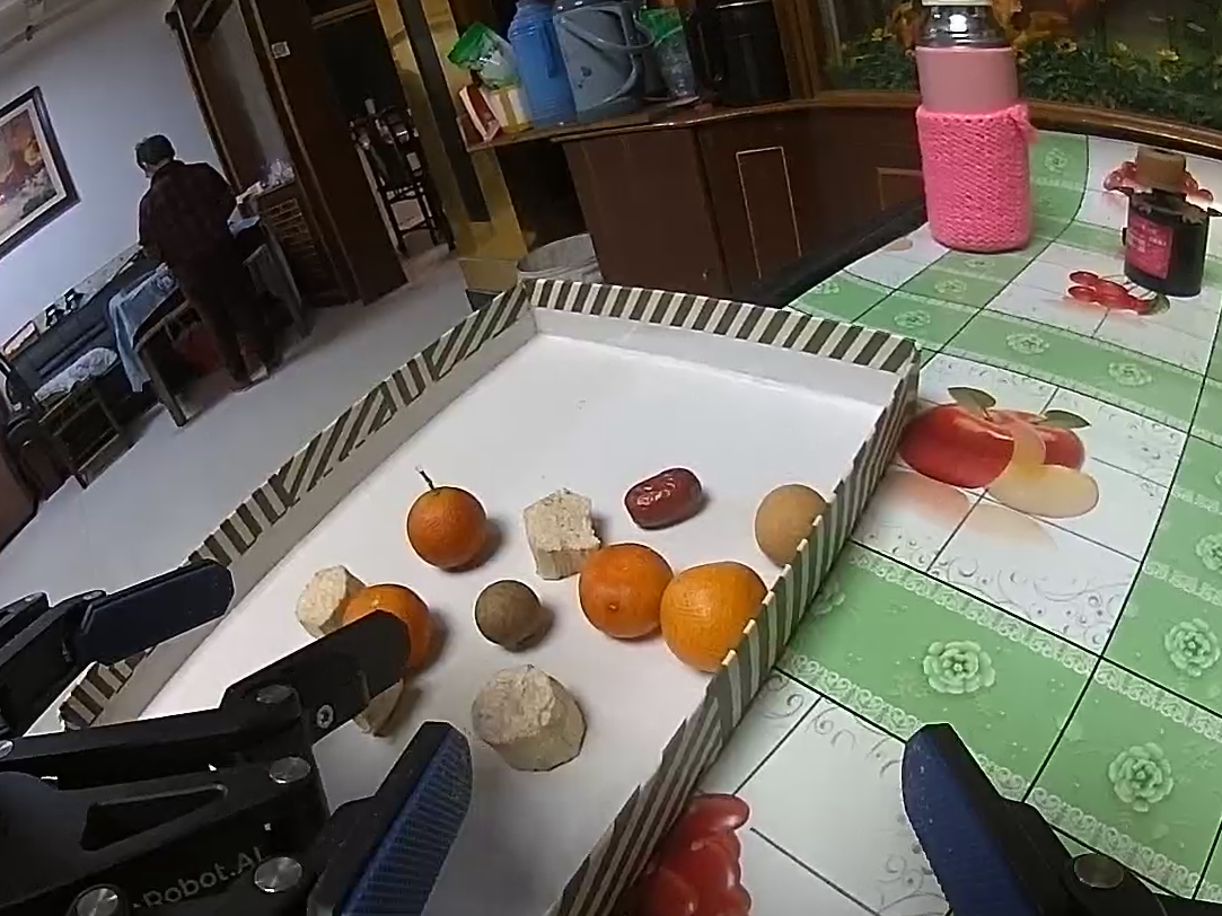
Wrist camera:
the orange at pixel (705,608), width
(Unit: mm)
25mm.
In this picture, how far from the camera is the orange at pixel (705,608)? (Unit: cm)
19.7cm.
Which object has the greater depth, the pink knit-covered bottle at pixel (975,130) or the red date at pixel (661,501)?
The pink knit-covered bottle.
